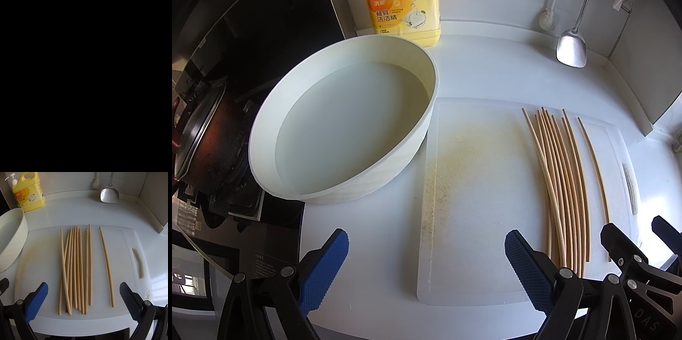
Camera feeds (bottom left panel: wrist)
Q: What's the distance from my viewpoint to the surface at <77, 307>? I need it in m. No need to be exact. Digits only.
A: 0.18
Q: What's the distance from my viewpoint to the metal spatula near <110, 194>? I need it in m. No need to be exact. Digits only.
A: 0.34
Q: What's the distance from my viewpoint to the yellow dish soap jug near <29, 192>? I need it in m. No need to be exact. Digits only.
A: 0.28
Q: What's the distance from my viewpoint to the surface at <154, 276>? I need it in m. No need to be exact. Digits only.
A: 0.22
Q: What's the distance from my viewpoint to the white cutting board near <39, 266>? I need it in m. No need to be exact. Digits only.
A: 0.22
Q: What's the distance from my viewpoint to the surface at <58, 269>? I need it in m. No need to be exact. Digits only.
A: 0.22
